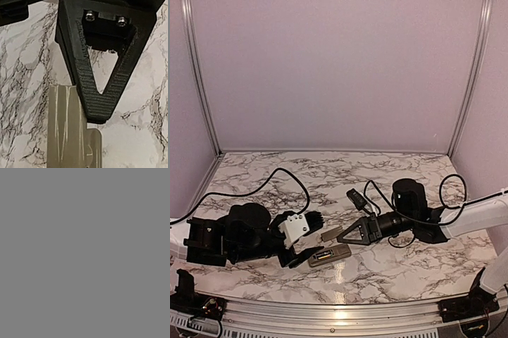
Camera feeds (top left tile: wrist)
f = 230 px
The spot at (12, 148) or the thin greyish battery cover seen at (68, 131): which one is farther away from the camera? spot at (12, 148)
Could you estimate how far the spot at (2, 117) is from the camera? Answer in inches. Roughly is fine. 14
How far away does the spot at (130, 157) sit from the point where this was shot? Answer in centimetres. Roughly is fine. 27
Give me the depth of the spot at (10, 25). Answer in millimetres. 509
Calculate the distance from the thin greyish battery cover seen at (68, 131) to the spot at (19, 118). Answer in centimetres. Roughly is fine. 24
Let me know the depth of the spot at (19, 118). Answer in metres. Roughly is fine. 0.35
